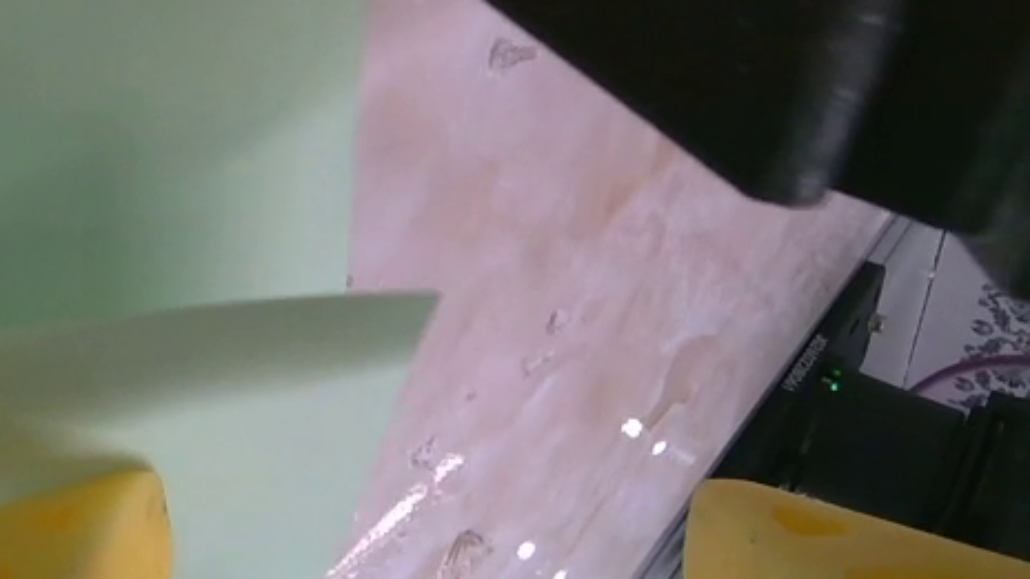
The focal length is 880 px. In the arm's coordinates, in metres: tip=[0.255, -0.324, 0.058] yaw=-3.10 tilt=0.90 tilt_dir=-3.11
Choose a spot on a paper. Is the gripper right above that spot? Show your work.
Paper: at (45, 3)
Where the gripper would land: (200, 375)
Offset right in the picture ~ -0.009 m
Offset up in the picture ~ 0.050 m
Picture right, in the arm's axes = (cos(yaw), sin(yaw)) = (cos(-3.10), sin(-3.10)) = (-0.999, -0.042)
Picture up, in the arm's axes = (-sin(yaw), cos(yaw)) = (0.042, -0.999)
Move = offset right * picture right + offset up * picture up = -0.009 * (-0.999, -0.042) + 0.050 * (0.042, -0.999) = (0.011, -0.050) m
Target = tip + move = (0.255, -0.324) + (0.011, -0.050) = (0.266, -0.374) m
Length of the move = sqrt(0.011**2 + (-0.050)**2) = 0.051 m
Lined up (within 0.02 m)? 0.051 >= 0.02, so no
